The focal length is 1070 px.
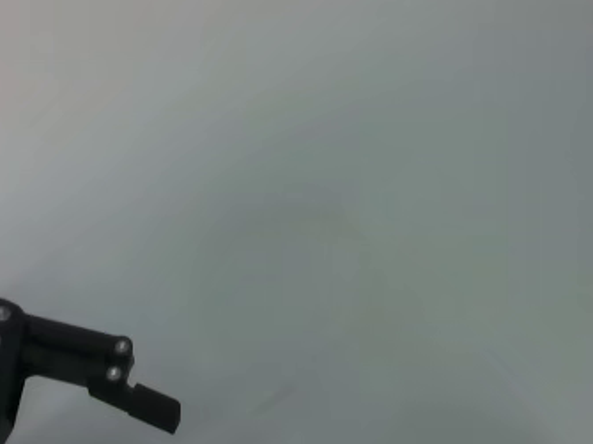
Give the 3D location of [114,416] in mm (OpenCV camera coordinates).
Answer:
(-79, 84, 467)

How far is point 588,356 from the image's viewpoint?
1.447 feet

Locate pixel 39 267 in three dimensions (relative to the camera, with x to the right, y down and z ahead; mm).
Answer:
(-121, 22, 518)

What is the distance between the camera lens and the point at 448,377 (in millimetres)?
448

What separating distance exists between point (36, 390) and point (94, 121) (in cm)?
15.0

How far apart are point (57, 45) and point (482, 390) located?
0.306 m

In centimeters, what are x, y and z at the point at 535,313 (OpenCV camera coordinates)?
(10.3, 4.0, 45.7)

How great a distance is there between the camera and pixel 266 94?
0.553 m

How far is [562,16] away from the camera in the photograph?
546mm

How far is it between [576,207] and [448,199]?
0.192 feet

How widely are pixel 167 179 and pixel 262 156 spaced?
0.048m

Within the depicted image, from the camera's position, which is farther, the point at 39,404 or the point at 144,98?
the point at 144,98

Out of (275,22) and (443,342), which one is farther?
(275,22)

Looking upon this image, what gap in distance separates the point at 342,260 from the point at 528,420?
11.4 cm

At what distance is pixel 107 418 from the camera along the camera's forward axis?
46.7 centimetres

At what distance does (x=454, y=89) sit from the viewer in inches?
20.97

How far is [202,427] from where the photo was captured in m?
0.456

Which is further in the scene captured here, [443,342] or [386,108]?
[386,108]

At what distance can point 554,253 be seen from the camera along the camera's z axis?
18.56 inches

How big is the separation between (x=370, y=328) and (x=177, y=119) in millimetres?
160

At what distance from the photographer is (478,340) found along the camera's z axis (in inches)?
17.90
